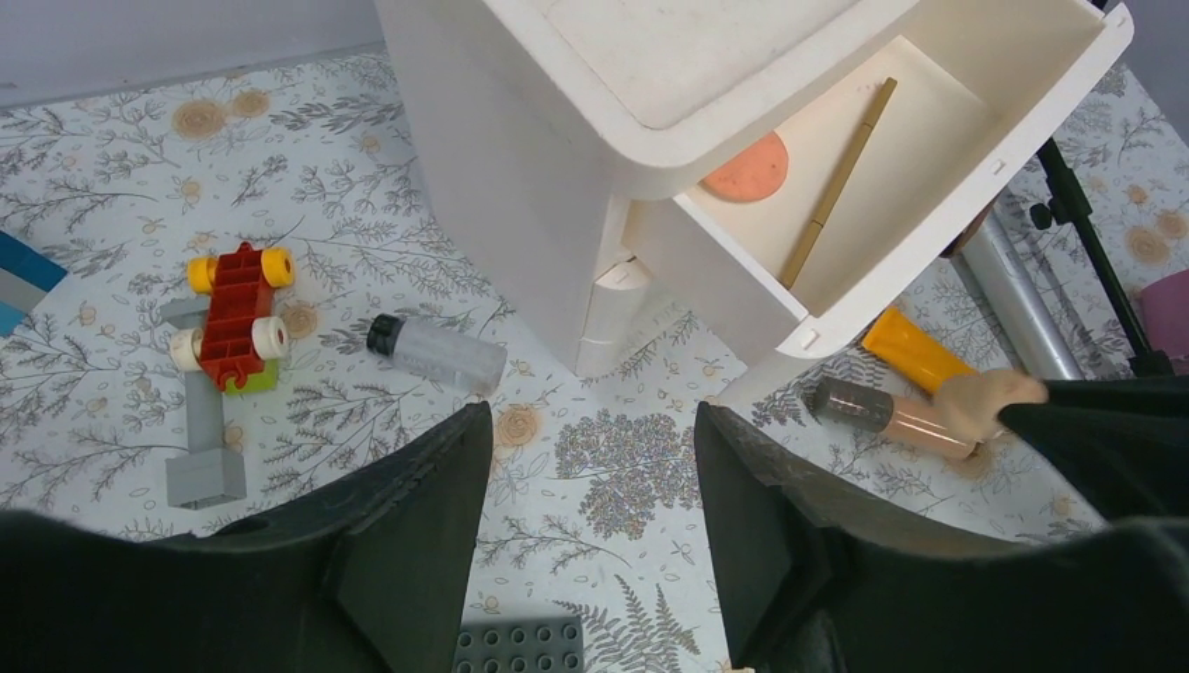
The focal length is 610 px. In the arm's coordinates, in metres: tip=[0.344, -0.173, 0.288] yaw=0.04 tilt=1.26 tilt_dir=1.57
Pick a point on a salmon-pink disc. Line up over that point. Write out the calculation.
Salmon-pink disc: at (749, 178)
Where the gripper would land: (550, 525)
Offset right in the picture ≈ 0.089 m
Offset up in the picture ≈ 0.152 m
Picture right, in the arm's axes = (cos(yaw), sin(yaw)) = (cos(0.04), sin(0.04)) = (0.999, 0.040)
Picture up, in the arm's axes = (-sin(yaw), cos(yaw)) = (-0.040, 0.999)
Move = offset right * picture right + offset up * picture up = 0.089 * (0.999, 0.040) + 0.152 * (-0.040, 0.999) = (0.083, 0.155) m
New position = tip + move = (0.344, -0.173) + (0.083, 0.155) = (0.427, -0.018) m
Length of the move = sqrt(0.083^2 + 0.155^2) = 0.176 m
Lined up already (within 0.02 m)? 0.176 >= 0.02, so no
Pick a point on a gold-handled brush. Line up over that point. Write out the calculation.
Gold-handled brush: at (844, 168)
Where the gripper would land: (550, 525)
Offset right in the picture ≈ 0.142 m
Offset up in the picture ≈ 0.162 m
Picture right, in the arm's axes = (cos(yaw), sin(yaw)) = (cos(0.04), sin(0.04)) = (0.999, 0.040)
Picture up, in the arm's axes = (-sin(yaw), cos(yaw)) = (-0.040, 0.999)
Move = offset right * picture right + offset up * picture up = 0.142 * (0.999, 0.040) + 0.162 * (-0.040, 0.999) = (0.135, 0.168) m
New position = tip + move = (0.344, -0.173) + (0.135, 0.168) = (0.479, -0.005) m
Length of the move = sqrt(0.135^2 + 0.168^2) = 0.216 m
Lined up already (within 0.02 m)? 0.216 >= 0.02, so no
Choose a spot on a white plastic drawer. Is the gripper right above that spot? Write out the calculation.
White plastic drawer: at (997, 63)
Where the gripper would land: (550, 525)
Offset right in the picture ≈ 0.234 m
Offset up in the picture ≈ 0.230 m
Picture right, in the arm's axes = (cos(yaw), sin(yaw)) = (cos(0.04), sin(0.04)) = (0.999, 0.040)
Picture up, in the arm's axes = (-sin(yaw), cos(yaw)) = (-0.040, 0.999)
Move = offset right * picture right + offset up * picture up = 0.234 * (0.999, 0.040) + 0.230 * (-0.040, 0.999) = (0.225, 0.239) m
New position = tip + move = (0.344, -0.173) + (0.225, 0.239) = (0.569, 0.066) m
Length of the move = sqrt(0.225^2 + 0.239^2) = 0.328 m
Lined up (within 0.02 m)? 0.328 >= 0.02, so no
